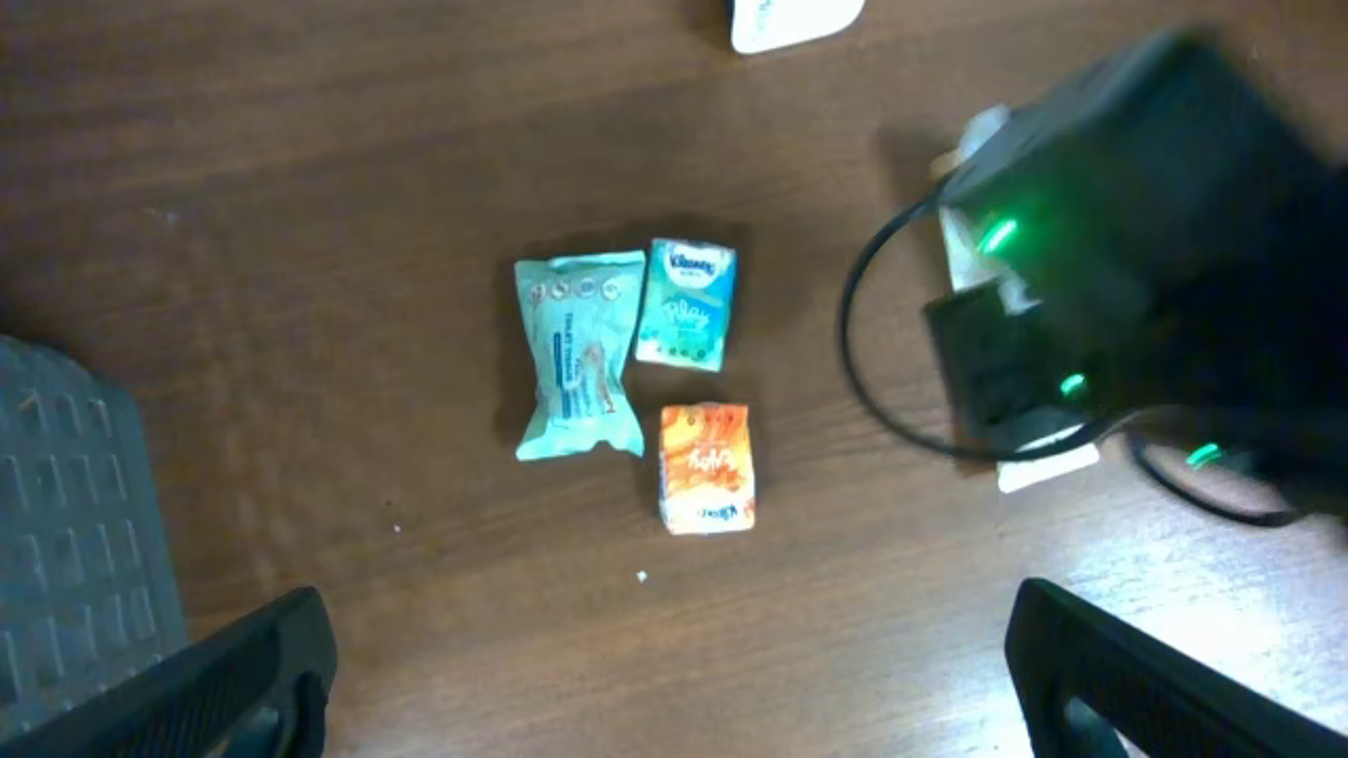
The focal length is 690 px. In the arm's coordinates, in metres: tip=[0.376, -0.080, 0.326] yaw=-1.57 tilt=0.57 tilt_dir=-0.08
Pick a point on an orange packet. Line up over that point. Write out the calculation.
Orange packet: pixel (704, 430)
Where the gripper would land: (645, 493)
Error right in the picture ≈ 0.034 m
Error up in the picture ≈ 0.039 m
Picture right, in the arm's axes = (cos(yaw), sin(yaw)) = (cos(-1.57), sin(-1.57)) = (0.001, -1.000)
Picture up, in the arm's axes = (-sin(yaw), cos(yaw)) = (1.000, 0.001)
Move = error right × picture right + error up × picture up = 0.034 × (0.001, -1.000) + 0.039 × (1.000, 0.001) = (0.039, -0.034) m
New position = tip + move = (0.376, -0.080) + (0.039, -0.034) = (0.415, -0.114) m
Distance to move = √(0.039² + (-0.034)²) = 0.052 m
Lined up to begin with (within 0.02 m)? 0.052 ≥ 0.02, so no
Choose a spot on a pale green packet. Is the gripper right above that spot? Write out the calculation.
Pale green packet: pixel (578, 291)
Where the gripper would land: (645, 493)
Error right in the picture ≈ -0.041 m
Error up in the picture ≈ 0.117 m
Picture right, in the arm's axes = (cos(yaw), sin(yaw)) = (cos(-1.57), sin(-1.57)) = (0.001, -1.000)
Picture up, in the arm's axes = (-sin(yaw), cos(yaw)) = (1.000, 0.001)
Move = error right × picture right + error up × picture up = -0.041 × (0.001, -1.000) + 0.117 × (1.000, 0.001) = (0.117, 0.041) m
New position = tip + move = (0.376, -0.080) + (0.117, 0.041) = (0.493, -0.039) m
Distance to move = √(0.117² + 0.041²) = 0.124 m
Lined up (within 0.02 m)? 0.124 ≥ 0.02, so no
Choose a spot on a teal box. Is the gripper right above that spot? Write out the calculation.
Teal box: pixel (689, 281)
Where the gripper would land: (645, 493)
Error right in the picture ≈ 0.024 m
Error up in the picture ≈ 0.128 m
Picture right, in the arm's axes = (cos(yaw), sin(yaw)) = (cos(-1.57), sin(-1.57)) = (0.001, -1.000)
Picture up, in the arm's axes = (-sin(yaw), cos(yaw)) = (1.000, 0.001)
Move = error right × picture right + error up × picture up = 0.024 × (0.001, -1.000) + 0.128 × (1.000, 0.001) = (0.128, -0.024) m
New position = tip + move = (0.376, -0.080) + (0.128, -0.024) = (0.504, -0.104) m
Distance to move = √(0.128² + (-0.024)²) = 0.130 m
Lined up (within 0.02 m)? 0.130 ≥ 0.02, so no
